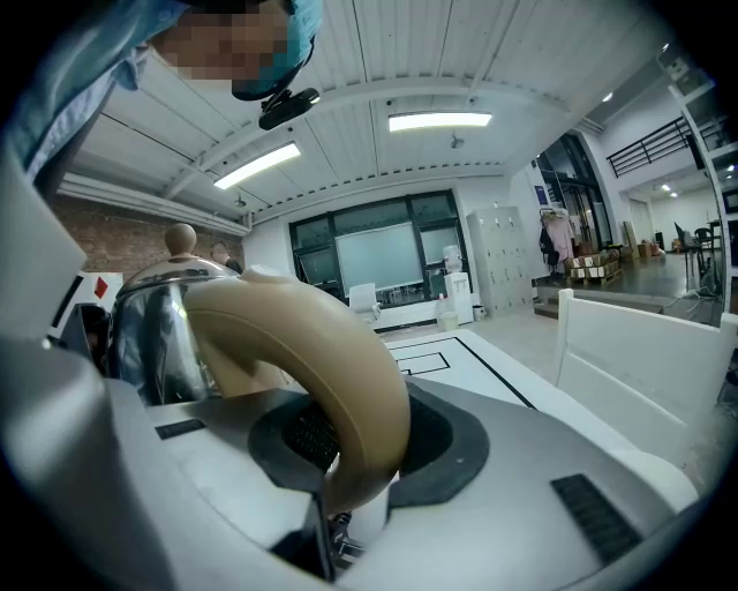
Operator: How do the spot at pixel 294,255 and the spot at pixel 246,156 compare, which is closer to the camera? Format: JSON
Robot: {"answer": "spot at pixel 246,156"}
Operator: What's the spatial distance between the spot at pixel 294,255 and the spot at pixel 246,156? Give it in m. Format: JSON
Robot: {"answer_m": 2.13}
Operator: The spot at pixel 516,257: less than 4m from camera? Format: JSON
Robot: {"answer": true}
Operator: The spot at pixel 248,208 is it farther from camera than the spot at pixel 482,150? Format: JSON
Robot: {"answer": true}
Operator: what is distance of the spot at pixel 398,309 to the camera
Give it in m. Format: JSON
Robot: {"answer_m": 3.29}
